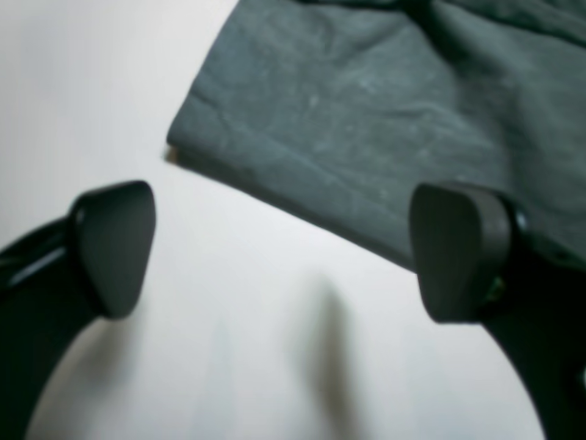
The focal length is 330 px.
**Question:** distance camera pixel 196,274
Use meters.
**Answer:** 0.169 m

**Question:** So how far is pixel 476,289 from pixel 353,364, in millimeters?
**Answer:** 112 mm

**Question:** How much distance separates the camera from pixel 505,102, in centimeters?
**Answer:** 19.1 cm

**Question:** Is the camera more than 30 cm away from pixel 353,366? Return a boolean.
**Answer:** False

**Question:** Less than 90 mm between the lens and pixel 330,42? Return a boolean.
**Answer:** False

